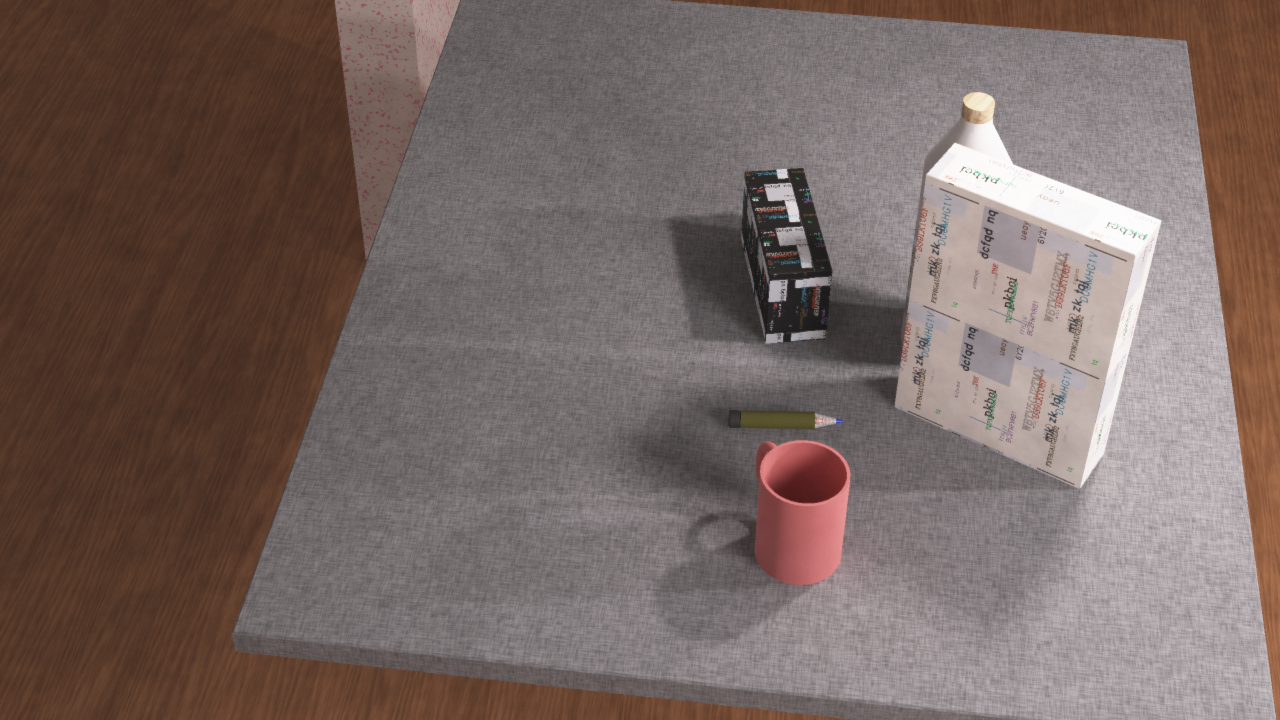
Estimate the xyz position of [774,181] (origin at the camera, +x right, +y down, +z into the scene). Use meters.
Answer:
(0.147, -0.194, 2.103)

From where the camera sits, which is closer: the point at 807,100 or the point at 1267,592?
the point at 807,100

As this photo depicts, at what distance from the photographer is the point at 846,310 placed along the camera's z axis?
6.884 feet

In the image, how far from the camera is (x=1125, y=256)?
1707mm

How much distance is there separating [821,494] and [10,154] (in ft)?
7.118

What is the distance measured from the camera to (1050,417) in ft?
6.144

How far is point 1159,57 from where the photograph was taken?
245.1 cm

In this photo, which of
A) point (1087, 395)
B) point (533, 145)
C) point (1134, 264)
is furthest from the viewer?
point (533, 145)

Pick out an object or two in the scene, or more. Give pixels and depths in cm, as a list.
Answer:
- box [1021, 312]: 181.4 cm

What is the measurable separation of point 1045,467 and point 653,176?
0.614m

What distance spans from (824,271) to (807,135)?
376 mm

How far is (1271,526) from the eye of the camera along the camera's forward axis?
2858 millimetres

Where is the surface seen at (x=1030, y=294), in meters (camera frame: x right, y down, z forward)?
(0.363, -0.061, 1.795)

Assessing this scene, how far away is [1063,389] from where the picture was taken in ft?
6.042

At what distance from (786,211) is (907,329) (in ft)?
0.745

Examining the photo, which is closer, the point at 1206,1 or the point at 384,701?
the point at 384,701

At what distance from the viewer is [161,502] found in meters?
2.879

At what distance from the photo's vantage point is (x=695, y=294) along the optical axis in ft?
6.942
